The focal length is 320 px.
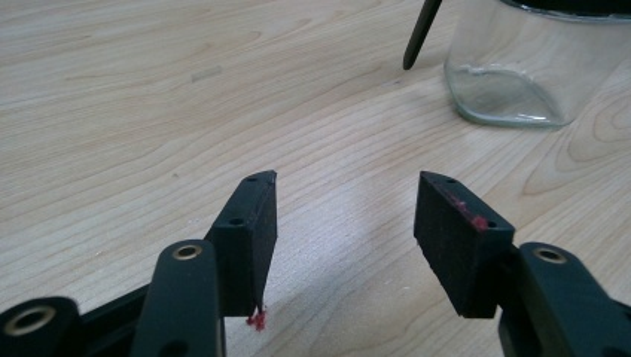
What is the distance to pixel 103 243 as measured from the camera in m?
0.134

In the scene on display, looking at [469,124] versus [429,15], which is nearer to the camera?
[429,15]

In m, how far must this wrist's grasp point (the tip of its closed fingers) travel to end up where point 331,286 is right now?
0.037

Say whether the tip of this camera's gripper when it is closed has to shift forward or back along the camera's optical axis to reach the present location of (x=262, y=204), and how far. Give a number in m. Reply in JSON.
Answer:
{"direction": "back", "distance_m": 0.031}

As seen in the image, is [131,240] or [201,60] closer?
[131,240]

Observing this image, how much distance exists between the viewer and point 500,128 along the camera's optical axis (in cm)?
19.3

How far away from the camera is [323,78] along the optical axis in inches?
8.76

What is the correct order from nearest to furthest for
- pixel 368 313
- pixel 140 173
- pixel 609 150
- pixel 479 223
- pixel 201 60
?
1. pixel 479 223
2. pixel 368 313
3. pixel 140 173
4. pixel 609 150
5. pixel 201 60

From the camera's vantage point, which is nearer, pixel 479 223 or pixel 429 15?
pixel 479 223

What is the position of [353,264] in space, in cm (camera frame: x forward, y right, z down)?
(13.2, 1.5, 3.5)

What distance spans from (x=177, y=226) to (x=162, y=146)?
5.4 centimetres

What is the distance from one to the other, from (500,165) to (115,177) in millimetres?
198

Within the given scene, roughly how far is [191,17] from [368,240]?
252mm

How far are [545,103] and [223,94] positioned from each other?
0.188 meters

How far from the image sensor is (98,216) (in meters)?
0.142

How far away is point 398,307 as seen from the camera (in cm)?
12.1

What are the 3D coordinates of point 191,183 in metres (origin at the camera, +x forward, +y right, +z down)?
(0.157, -0.060, 0.002)

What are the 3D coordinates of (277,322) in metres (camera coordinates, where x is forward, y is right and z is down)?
(0.116, -0.014, 0.052)

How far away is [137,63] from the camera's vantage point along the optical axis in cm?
22.6

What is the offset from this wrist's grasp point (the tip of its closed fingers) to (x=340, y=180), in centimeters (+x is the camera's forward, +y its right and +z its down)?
(4.8, 0.2, -0.7)

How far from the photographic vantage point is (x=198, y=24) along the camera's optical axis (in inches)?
10.61

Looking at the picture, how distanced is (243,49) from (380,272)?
195 mm

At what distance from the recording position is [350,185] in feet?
0.525

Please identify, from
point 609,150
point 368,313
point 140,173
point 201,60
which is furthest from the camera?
point 201,60

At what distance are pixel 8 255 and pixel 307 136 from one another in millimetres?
141

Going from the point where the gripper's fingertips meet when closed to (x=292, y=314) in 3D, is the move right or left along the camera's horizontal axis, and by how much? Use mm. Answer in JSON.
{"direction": "left", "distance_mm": 18}

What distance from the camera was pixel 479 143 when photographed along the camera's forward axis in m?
0.184
